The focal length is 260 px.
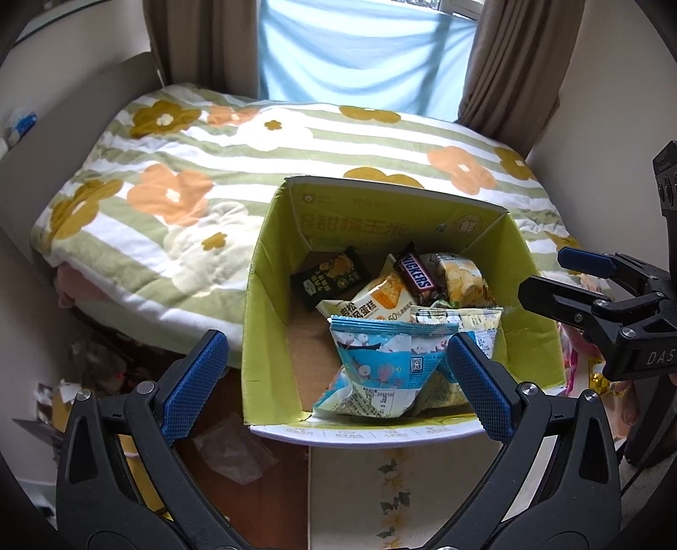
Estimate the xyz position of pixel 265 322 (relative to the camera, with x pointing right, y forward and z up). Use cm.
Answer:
(-6.2, 21.1, -5.3)

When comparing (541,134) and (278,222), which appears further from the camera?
(541,134)

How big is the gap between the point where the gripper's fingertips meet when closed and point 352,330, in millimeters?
76

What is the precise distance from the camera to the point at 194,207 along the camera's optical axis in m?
0.62

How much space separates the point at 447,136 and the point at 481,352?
3.714 feet

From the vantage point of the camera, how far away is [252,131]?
2.706 feet

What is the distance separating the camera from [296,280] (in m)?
0.33

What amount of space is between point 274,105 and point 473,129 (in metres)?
1.03

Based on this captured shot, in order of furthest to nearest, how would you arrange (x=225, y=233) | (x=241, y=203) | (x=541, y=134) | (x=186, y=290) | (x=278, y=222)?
(x=541, y=134)
(x=241, y=203)
(x=225, y=233)
(x=186, y=290)
(x=278, y=222)

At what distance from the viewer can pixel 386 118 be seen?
3.199ft

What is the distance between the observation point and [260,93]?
46.86 inches

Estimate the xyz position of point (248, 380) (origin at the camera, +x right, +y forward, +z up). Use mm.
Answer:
(-61, 157, -83)

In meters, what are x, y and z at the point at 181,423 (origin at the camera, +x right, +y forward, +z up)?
(-0.051, 0.061, -0.053)

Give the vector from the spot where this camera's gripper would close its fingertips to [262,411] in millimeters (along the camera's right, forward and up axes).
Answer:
(-53, 23, -71)

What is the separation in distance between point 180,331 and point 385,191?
18.49 inches

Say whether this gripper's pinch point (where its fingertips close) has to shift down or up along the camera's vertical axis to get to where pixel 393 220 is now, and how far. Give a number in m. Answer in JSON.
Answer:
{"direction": "up", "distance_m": 0.085}

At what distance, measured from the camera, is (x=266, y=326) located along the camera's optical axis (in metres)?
0.21

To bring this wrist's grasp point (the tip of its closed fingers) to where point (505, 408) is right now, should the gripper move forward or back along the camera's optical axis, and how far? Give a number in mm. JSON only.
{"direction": "back", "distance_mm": 72}

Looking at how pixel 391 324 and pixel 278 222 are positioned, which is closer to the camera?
pixel 391 324

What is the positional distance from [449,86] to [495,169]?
24.46 inches

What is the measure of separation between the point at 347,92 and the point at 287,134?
2.030 ft

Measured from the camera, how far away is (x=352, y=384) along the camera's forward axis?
20.7 centimetres

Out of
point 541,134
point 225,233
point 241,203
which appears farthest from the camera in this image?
point 541,134

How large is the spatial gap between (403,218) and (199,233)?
1.602ft

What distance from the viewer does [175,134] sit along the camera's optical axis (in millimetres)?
721

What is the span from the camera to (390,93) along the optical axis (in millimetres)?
1189

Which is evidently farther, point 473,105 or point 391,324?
point 473,105
